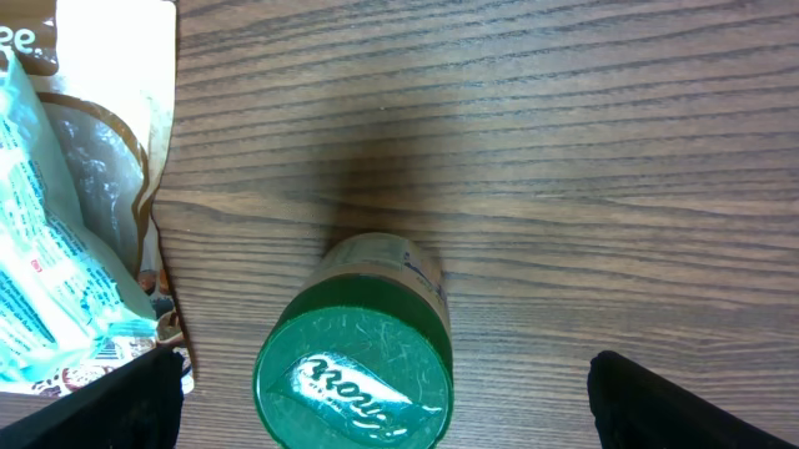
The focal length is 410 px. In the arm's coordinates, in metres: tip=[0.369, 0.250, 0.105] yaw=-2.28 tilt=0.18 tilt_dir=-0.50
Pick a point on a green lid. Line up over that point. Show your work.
Green lid: at (353, 374)
Spot straight below the gripper: (399, 309)
Error right in the image: about -0.014 m
Error up in the image: about -0.019 m
Image right, in the arm's axes = (cos(yaw), sin(yaw)) = (cos(-2.28), sin(-2.28)) = (-0.651, -0.759)
Image up, in the arm's axes = (-sin(yaw), cos(yaw)) = (0.759, -0.651)
Move = error right * image right + error up * image up = -0.014 * (-0.651, -0.759) + (-0.019) * (0.759, -0.651) = (-0.005, 0.023) m
Target = tip + move = (0.369, 0.250) + (-0.005, 0.023) = (0.364, 0.273) m
Length of the move = sqrt((-0.005)^2 + 0.023^2) = 0.024 m
Lined up before the move (within 0.02 m)? 0.024 >= 0.02, so no
